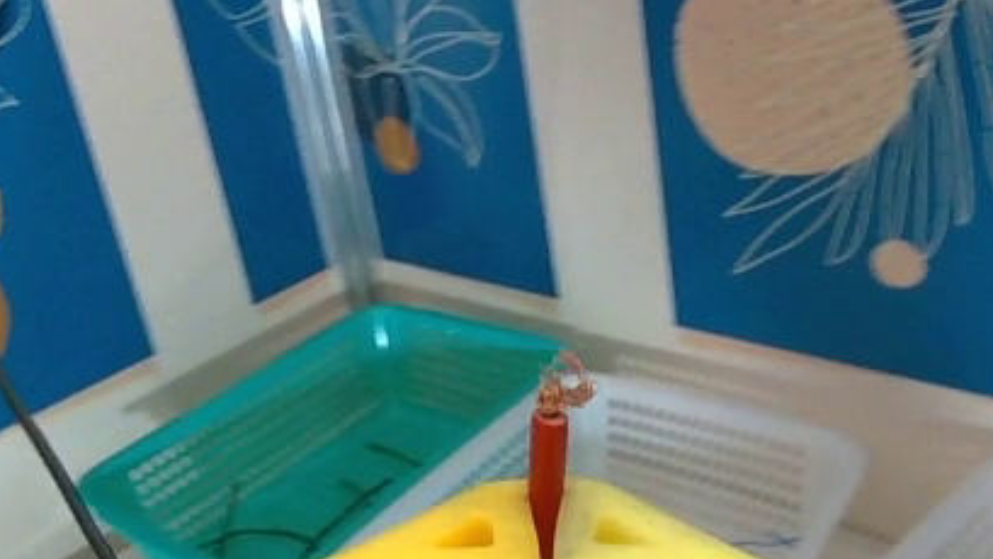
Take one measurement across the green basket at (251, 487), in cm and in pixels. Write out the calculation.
Actual size ≈ 35.3 cm
Opposite edges: (145, 549), (515, 331)
Size in pixels = √((515 − 145)² + (549 − 331)²) = 429 px
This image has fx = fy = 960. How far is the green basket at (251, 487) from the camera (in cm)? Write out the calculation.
Depth = focal length × actual size / size in pixels = 960 × 35.3 / 429 = 79.0 cm
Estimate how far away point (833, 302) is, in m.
0.689
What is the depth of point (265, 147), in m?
0.957
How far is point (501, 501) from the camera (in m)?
0.086
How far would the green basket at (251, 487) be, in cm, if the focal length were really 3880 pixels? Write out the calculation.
Depth = focal length × actual size / size in pixels = 3880 × 35.3 / 429 = 319.3 cm
